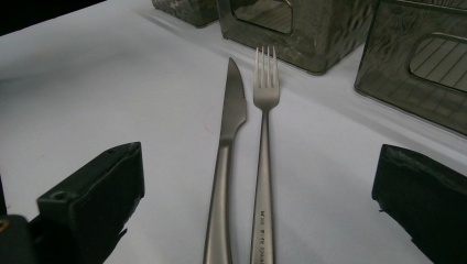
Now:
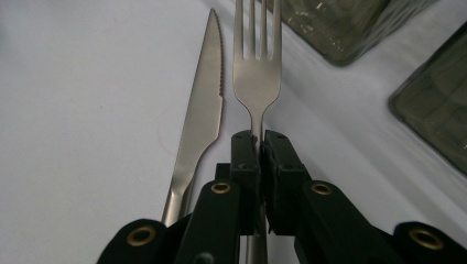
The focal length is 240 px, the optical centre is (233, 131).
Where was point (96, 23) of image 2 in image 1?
[154, 75]
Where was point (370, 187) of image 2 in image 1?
[355, 131]
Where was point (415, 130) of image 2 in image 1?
[376, 98]
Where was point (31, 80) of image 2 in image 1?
[112, 108]
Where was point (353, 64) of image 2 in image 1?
[326, 73]
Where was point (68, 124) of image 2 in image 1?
[140, 127]
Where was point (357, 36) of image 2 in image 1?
[323, 52]
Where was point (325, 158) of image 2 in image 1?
[320, 121]
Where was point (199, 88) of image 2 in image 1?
[229, 96]
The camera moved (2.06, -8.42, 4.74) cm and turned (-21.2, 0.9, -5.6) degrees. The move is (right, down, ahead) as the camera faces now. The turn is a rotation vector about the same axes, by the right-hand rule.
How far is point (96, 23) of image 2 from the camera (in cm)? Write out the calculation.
In image 1: (154, 75)
Lens distortion: small
With the camera's turn undone = (154, 75) rotated by (21.2, -0.9, 5.6) degrees = (146, -43)
Disparity in y = -43 − 23 = -66 px
Pixels from centre = -43 − 131 = -174 px
Depth = (focal length × move down − pixels from centre × move ahead) ÷ disparity = (240 × (-8.42) − (-174) × 4.74) ÷ (-66) = (-2020.8 − (-824.76)) ÷ (-66) = -1196.04 ÷ (-66) = 18.1 cm
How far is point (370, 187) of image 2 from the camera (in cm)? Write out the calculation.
In image 1: (355, 131)
Lens distortion: small
With the camera's turn undone = (355, 131) rotated by (21.2, -0.9, 5.6) degrees = (362, 51)
Disparity in y = 51 − 187 = -136 px
Pixels from centre = 51 − 131 = -80 px
Depth = (focal length × move down − pixels from centre × move ahead) ÷ disparity = (240 × (-8.42) − (-80) × 4.74) ÷ (-136) = (-2020.8 − (-379.2)) ÷ (-136) = -1641.6 ÷ (-136) = 12.1 cm
